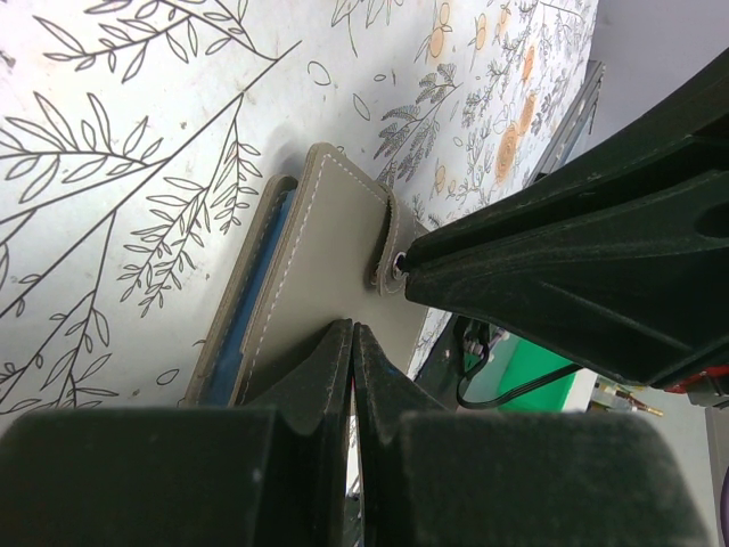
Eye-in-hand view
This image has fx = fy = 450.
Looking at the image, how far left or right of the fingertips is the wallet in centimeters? left 0.5 centimetres
